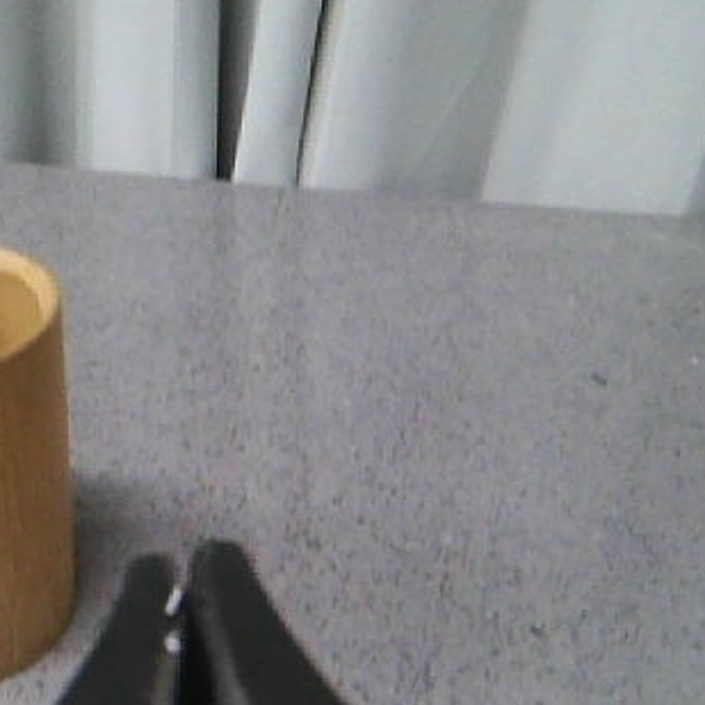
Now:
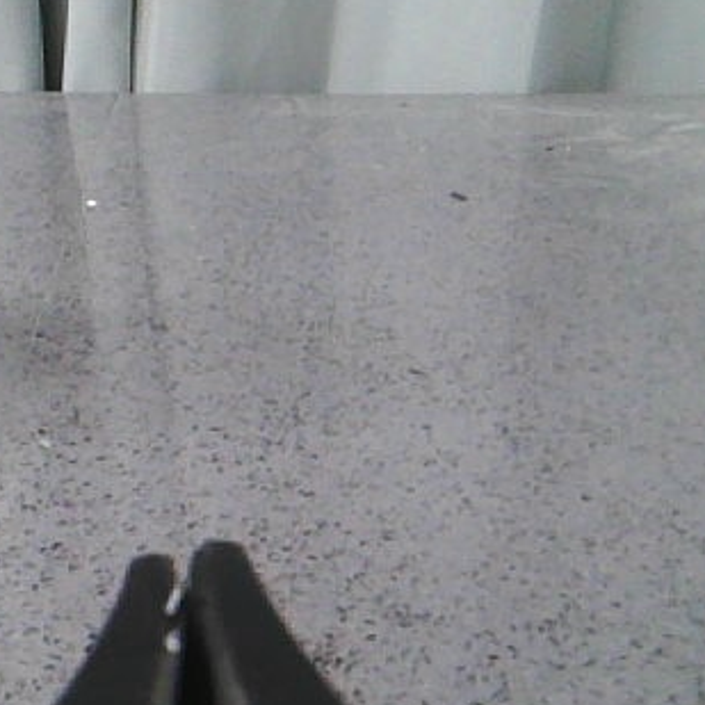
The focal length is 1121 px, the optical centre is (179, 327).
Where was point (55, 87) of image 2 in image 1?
[227, 172]
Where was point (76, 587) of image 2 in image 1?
out of view
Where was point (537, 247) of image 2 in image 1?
[665, 464]
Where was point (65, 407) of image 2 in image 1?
hidden
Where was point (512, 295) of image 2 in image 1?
[634, 532]
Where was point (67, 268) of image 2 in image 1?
[235, 451]
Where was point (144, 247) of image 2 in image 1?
[303, 428]
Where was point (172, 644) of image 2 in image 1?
on the gripper
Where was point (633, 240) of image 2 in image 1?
out of view
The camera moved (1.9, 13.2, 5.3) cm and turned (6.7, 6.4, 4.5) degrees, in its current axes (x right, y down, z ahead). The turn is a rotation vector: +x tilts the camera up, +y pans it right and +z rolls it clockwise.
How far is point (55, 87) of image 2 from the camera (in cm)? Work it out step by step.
Same point in image 1: (227, 172)
Lens distortion: small
Without the rotation = (227, 172) rotated by (-6.7, -6.4, -4.5) degrees = (95, 306)
Disparity in y = 306 - 87 = 219 px
Pixels from centre = 306 - 327 = -21 px
Depth = (focal length × move down - pixels from centre × move ahead) / disparity = (1121 × 13.2 - (-21) × 5.3) / 219 = (14797.2 - (-111.3)) / 219 = 14908.5 / 219 = 68.1 cm
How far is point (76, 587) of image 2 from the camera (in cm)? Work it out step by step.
Same point in image 1: out of view, so can't triangulate
Depth ≈ 25.2 cm
